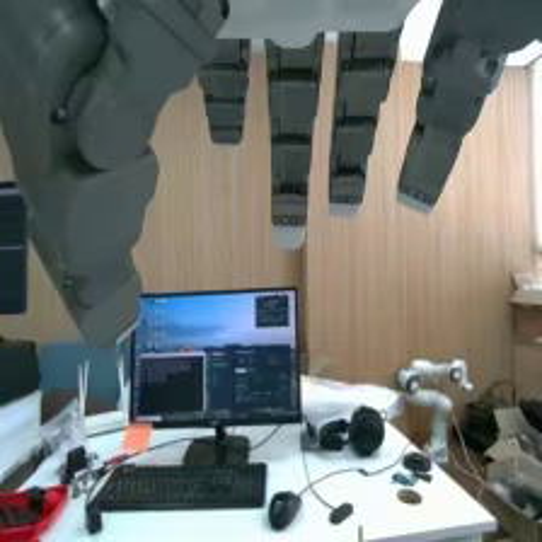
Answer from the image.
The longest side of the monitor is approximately 52.8 centimetres.
